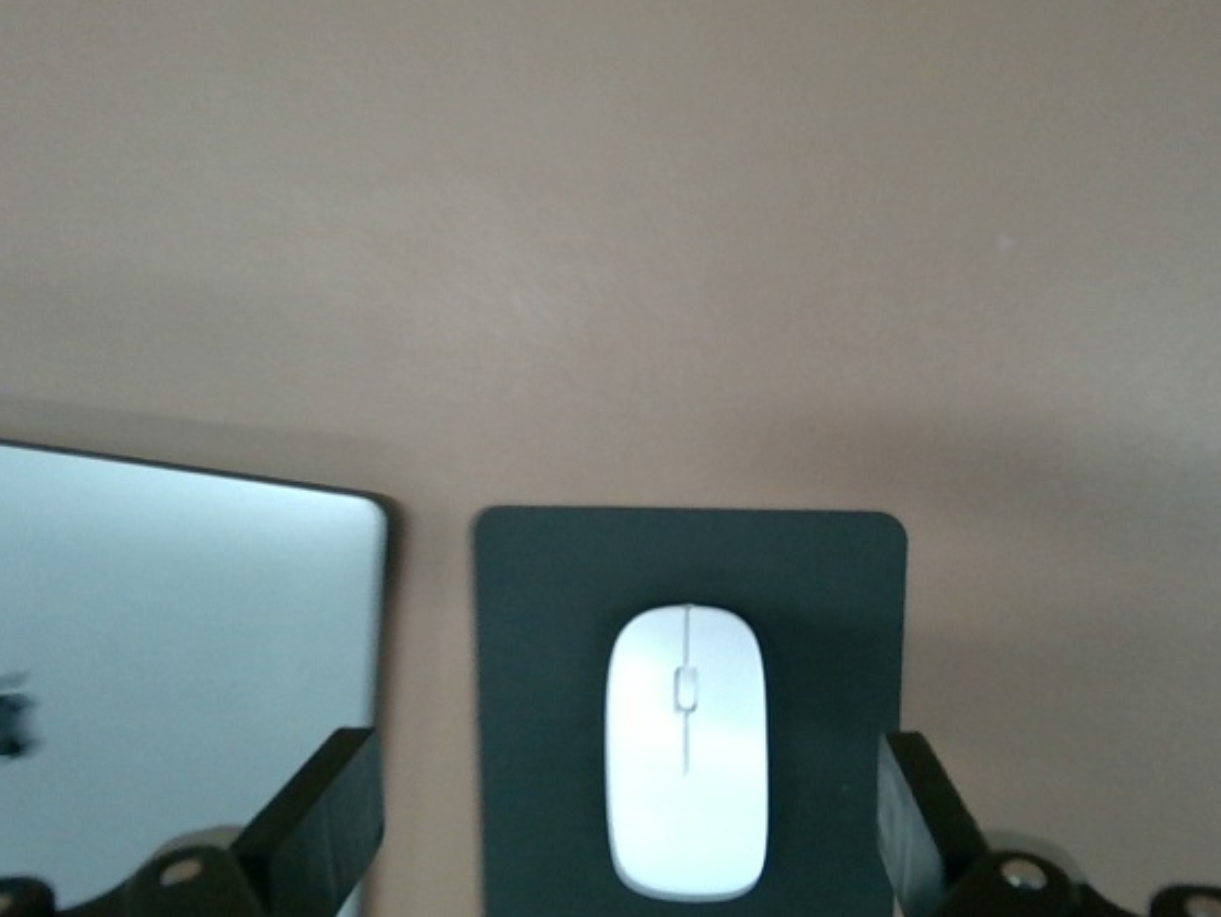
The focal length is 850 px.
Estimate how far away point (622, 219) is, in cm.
30.9
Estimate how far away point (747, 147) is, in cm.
30.3
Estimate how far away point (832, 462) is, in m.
0.313
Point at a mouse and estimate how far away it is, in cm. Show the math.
Location: (688, 699)
Edges: (685, 605), (685, 900)
Span in pixels = 900 - 605 = 295 px
Real span ≈ 11.2 cm
Depth = focal length * real span / span in pixels = 850 * 11.2 / 295 = 32.3 cm
